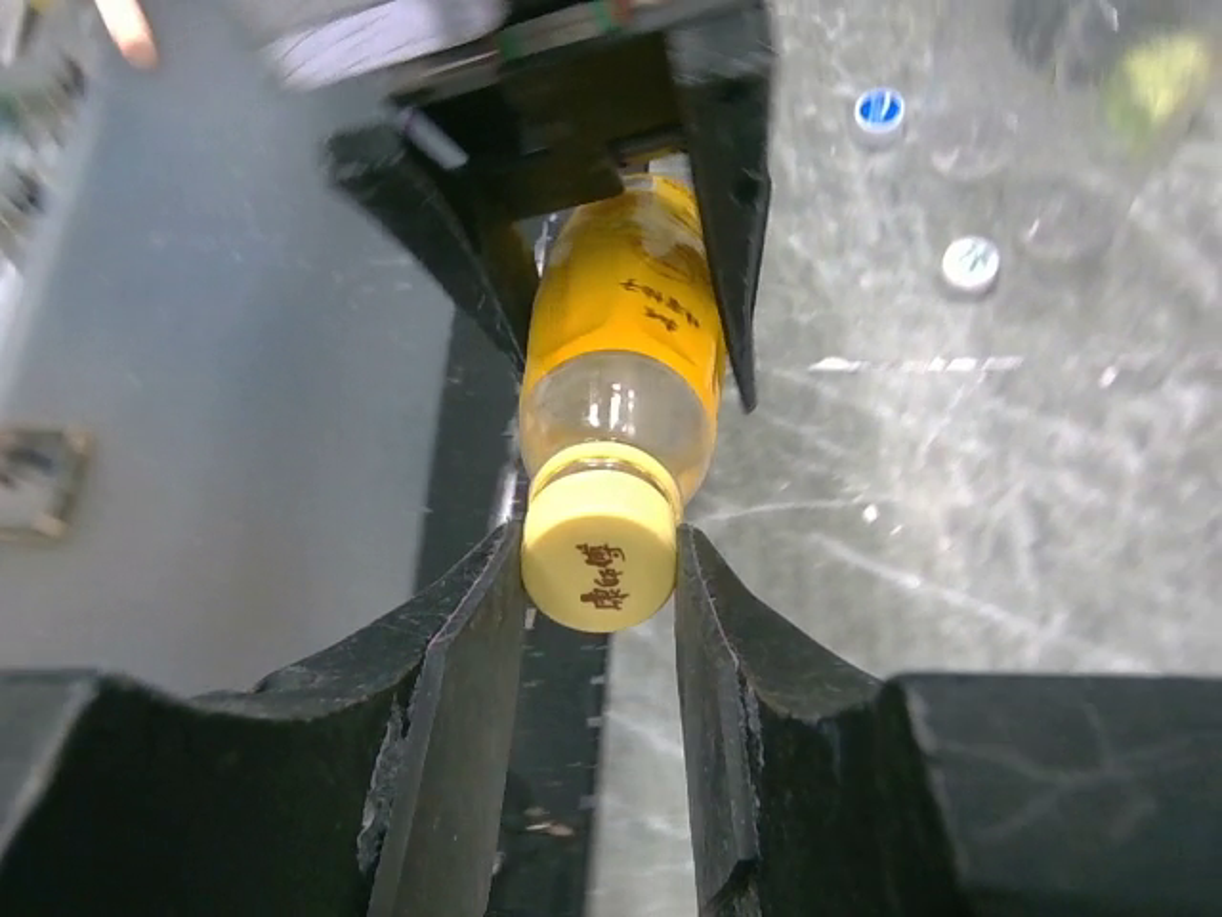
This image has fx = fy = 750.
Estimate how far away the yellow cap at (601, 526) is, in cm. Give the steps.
Real size ≈ 3.6 cm
Opposite edges: (592, 632), (609, 443)
Size in pixels = √((609 - 592)² + (632 - 443)²) = 190 px
Depth = focal length × real size / size in pixels = 750 × 3.6 / 190 = 14.2 cm
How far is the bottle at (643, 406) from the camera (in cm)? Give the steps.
Real size ≈ 4.6 cm
Opposite edges: (521, 391), (716, 415)
Size in pixels = √((716 - 521)² + (415 - 391)²) = 196 px
Depth = focal length × real size / size in pixels = 750 × 4.6 / 196 = 17.6 cm
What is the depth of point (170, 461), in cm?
49.5
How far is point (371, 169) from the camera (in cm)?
16.9
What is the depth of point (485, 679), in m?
0.11
